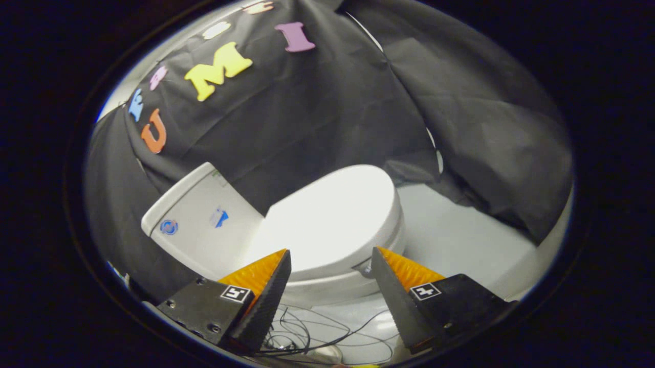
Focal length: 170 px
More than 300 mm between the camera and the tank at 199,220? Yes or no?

yes

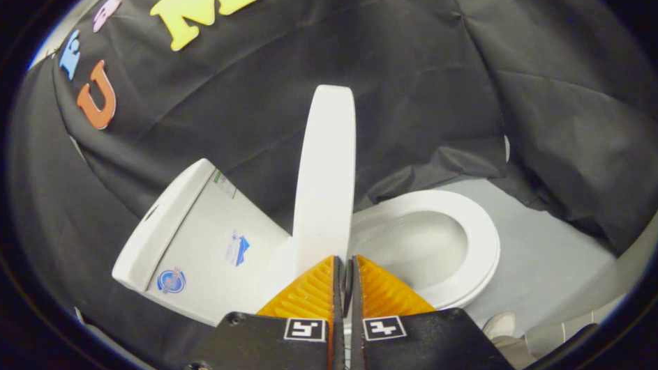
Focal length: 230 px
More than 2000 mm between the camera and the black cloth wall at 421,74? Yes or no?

no

